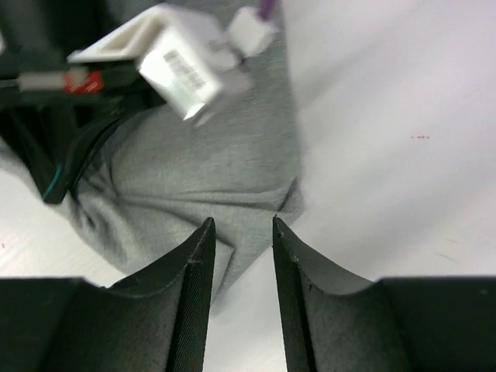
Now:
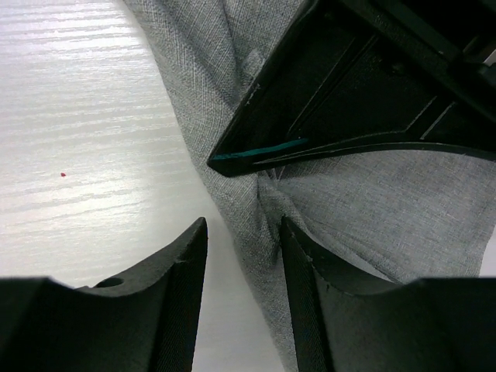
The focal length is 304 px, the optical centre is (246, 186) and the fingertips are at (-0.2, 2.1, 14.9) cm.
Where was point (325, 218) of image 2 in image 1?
[162, 191]
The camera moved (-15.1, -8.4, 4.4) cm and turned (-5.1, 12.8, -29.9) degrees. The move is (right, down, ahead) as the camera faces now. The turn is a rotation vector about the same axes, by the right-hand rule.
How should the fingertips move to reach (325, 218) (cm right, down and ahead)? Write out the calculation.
In image 1: (162, 191)
Lens distortion: small
With the camera's turn undone = (162, 191) rotated by (5.1, -12.8, 29.9) degrees = (102, 99)
Disparity in x = 102 - 325 = -223 px
Pixels from centre = 102 - 246 = -144 px
Depth = (focal length * move right - pixels from centre * move ahead) / disparity = (304 * (-15.1) - (-144) * 4.4) / (-223) = (-4590.4 - (-633.6)) / (-223) = -3956.8 / (-223) = 17.7 cm
Right of the camera = (x - centre x) * depth / focal length = (325 - 246) * 17.7 / 304 = 4.6 cm
Down from the camera = (y - centre y) * depth / focal length = (218 - 186) * 17.7 / 304 = 1.9 cm
From the fingertips = (right, down, depth) - fingertips = (4.6, 1.9, 17.7) - (-0.2, 2.1, 14.9) = (4.8, -0.2, 2.8) cm
Between the fingers? no
